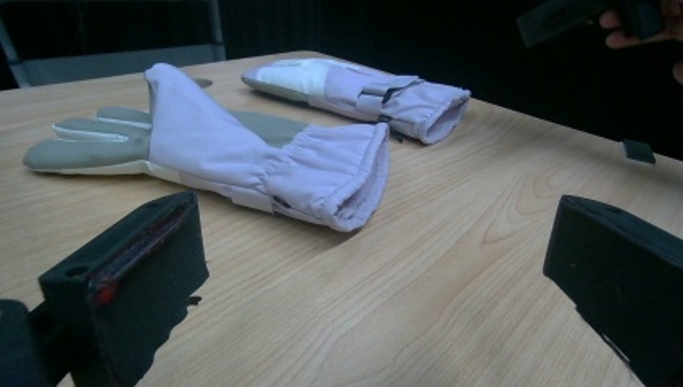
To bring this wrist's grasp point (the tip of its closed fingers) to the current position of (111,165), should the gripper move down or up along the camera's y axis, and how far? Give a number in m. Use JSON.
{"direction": "up", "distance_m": 0.021}

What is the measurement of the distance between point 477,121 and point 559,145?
0.261ft

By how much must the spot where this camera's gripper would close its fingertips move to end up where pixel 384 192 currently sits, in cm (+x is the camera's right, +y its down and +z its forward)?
(1.9, -0.3, 13.1)

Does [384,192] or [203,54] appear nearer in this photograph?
[384,192]

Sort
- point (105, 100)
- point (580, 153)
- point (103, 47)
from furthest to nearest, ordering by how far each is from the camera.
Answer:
point (103, 47) → point (105, 100) → point (580, 153)

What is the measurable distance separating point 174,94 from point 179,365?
17.4 cm

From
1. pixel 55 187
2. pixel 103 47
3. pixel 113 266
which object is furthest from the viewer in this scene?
pixel 103 47

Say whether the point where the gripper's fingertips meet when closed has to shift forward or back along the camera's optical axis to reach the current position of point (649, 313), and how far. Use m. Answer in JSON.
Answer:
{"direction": "back", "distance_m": 0.049}

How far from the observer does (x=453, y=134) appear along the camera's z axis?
334 millimetres

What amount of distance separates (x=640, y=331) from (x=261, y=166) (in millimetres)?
176

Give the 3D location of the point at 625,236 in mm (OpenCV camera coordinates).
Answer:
(55, 8, 67)

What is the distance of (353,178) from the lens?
0.197m

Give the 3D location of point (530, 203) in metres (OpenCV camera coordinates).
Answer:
(0.129, 0.007, 0.238)

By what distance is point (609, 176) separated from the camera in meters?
0.275

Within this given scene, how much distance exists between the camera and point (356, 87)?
0.334 metres

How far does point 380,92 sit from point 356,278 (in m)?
0.198

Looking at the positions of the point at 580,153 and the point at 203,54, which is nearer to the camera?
the point at 580,153

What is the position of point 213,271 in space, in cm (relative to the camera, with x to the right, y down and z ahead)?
(-6.4, 3.9, 17.3)

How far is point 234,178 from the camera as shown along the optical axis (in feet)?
0.670

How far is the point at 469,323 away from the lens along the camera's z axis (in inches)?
6.14

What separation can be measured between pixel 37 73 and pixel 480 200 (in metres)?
0.995

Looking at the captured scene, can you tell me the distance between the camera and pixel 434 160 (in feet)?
0.943

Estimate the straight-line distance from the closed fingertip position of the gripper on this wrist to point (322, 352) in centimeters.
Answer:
7.0

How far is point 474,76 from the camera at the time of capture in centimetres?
54.7

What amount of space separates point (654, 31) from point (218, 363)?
0.322 m

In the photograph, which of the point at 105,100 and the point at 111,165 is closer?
the point at 111,165

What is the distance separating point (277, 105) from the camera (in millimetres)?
375
